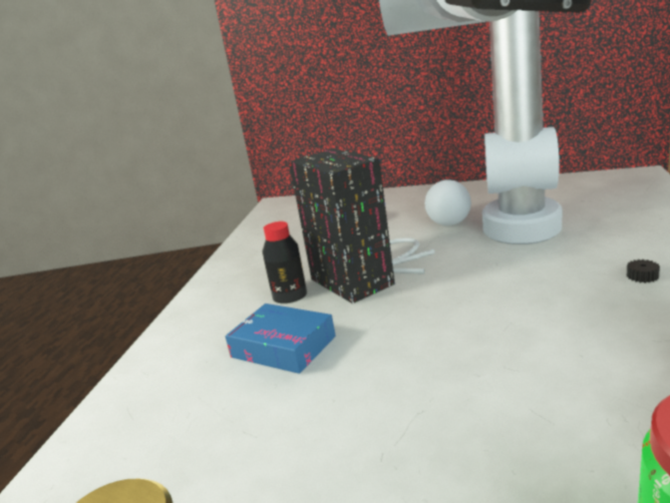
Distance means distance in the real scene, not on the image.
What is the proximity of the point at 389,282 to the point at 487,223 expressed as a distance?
0.178 m

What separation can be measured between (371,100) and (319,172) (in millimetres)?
408

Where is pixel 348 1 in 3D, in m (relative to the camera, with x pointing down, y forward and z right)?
(-0.406, 0.949, 0.022)

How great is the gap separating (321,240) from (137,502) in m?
0.369

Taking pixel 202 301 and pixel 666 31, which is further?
pixel 666 31

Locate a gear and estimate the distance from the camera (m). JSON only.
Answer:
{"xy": [643, 270], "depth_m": 0.631}

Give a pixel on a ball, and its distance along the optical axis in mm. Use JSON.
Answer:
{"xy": [448, 203], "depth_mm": 824}

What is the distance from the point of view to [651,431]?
0.920 ft

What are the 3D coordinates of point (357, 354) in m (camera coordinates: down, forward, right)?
(0.105, 0.594, 0.023)

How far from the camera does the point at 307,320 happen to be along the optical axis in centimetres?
61.4

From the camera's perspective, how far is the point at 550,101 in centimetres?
95.3

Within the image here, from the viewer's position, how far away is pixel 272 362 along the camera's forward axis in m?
0.592

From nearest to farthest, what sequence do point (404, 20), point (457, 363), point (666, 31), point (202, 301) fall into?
point (404, 20) → point (457, 363) → point (202, 301) → point (666, 31)

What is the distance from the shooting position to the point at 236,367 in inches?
23.88

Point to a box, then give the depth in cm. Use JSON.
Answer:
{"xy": [281, 337], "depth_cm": 59.1}

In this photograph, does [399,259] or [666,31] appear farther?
[666,31]

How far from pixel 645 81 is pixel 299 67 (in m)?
0.560

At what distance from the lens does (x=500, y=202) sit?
0.789 m

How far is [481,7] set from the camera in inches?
11.87

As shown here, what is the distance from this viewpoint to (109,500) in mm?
414
